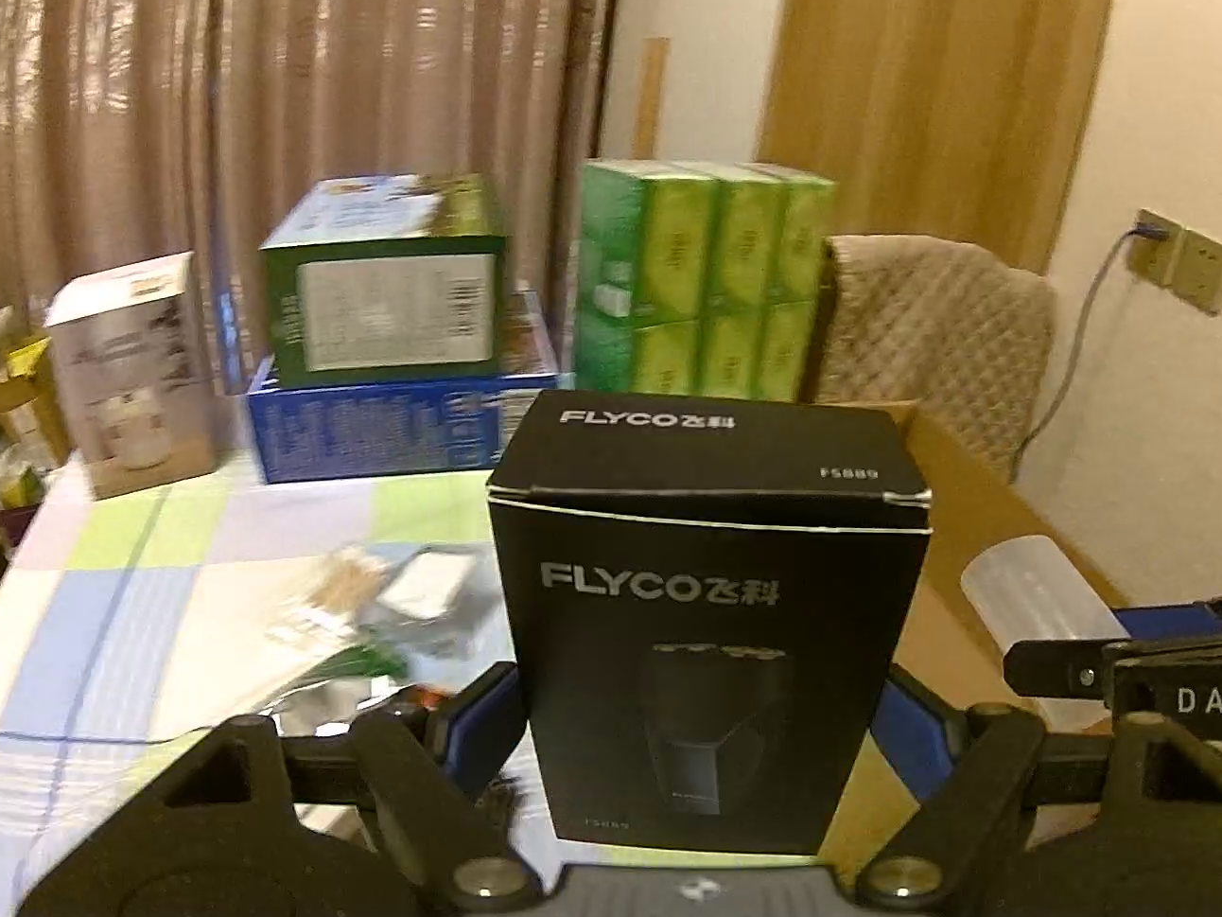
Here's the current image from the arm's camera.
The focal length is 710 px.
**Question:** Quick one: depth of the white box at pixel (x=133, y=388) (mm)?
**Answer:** 459 millimetres

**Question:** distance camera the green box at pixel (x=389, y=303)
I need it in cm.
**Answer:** 50.6 centimetres

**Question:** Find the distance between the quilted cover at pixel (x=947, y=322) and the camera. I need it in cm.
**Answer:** 87.1 centimetres

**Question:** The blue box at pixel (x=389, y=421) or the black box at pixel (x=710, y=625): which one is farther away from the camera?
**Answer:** the blue box

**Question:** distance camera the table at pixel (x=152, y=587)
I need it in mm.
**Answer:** 429 millimetres

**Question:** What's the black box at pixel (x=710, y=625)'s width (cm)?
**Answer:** 6.4 centimetres

